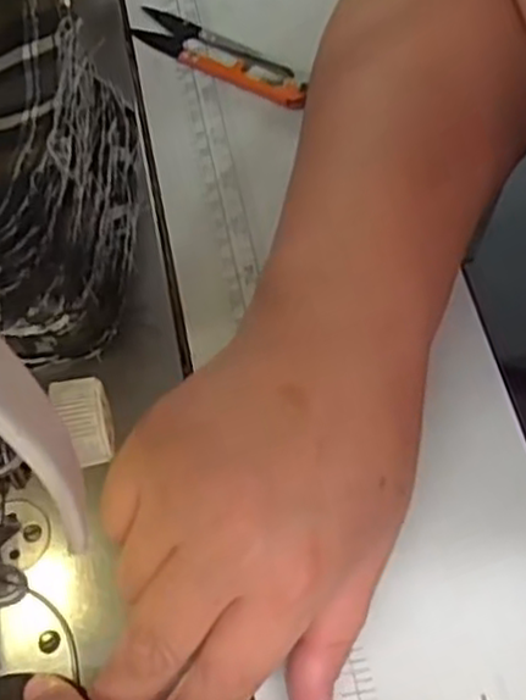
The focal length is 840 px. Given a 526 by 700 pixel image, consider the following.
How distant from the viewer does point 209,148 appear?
386mm

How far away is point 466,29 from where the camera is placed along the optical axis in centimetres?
32.2

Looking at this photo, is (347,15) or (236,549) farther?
(347,15)

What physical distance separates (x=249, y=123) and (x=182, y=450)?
7.79 inches

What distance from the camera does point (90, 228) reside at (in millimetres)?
315

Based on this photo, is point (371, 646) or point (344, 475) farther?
point (371, 646)

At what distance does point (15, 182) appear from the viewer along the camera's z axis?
28.3 cm

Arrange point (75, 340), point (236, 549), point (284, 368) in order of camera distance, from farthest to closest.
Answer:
point (75, 340) → point (284, 368) → point (236, 549)

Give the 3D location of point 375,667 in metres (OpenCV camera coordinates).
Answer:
(0.037, 0.107, 0.286)

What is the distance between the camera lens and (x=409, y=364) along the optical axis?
0.275m

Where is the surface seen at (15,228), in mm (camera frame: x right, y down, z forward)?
(-83, -40, 278)

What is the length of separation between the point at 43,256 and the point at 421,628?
182 millimetres

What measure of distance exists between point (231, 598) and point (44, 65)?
7.92 inches

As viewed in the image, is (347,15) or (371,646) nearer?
(371,646)

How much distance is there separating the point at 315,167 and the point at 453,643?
17.4 cm

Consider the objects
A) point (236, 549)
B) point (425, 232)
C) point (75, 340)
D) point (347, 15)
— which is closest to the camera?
point (236, 549)

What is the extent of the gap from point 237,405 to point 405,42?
0.533ft

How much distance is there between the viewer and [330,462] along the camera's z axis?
0.814ft

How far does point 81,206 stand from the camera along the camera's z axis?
30.7cm

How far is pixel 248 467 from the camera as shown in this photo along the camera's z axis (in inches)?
9.56

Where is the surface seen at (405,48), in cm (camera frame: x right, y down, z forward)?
(5.4, -11.4, 32.0)

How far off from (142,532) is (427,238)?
0.447 ft

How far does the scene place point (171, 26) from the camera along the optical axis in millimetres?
413
